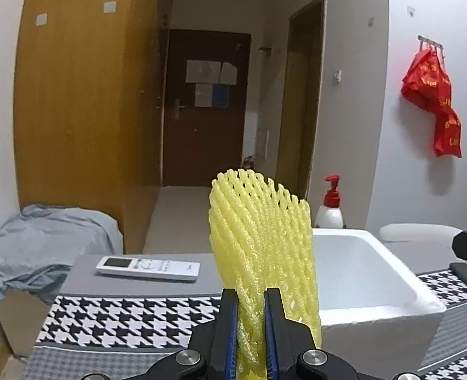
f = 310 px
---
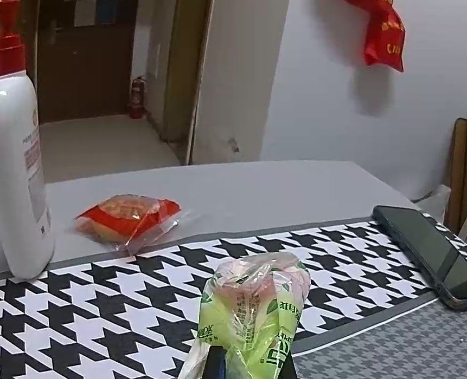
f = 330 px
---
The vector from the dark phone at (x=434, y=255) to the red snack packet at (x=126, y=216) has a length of 1.0 ft.
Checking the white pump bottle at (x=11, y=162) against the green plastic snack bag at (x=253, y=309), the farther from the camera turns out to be the white pump bottle.
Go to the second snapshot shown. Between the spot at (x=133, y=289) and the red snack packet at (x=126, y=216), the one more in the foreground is the spot at (x=133, y=289).
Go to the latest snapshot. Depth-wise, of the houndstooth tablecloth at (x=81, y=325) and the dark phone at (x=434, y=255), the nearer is the houndstooth tablecloth.
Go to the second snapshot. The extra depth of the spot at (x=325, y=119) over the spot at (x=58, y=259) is 3.8 ft.
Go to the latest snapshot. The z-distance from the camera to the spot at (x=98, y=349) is 0.6 ft.
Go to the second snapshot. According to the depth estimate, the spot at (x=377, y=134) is 5.1 ft from the camera.
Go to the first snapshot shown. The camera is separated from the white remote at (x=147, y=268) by 1.7 ft.
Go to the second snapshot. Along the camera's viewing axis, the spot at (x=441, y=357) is 0.6 ft out.
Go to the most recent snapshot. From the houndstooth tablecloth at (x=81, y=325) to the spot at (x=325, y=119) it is 4.5 ft.
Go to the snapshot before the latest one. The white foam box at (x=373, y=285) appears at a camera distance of 1.0 ft.
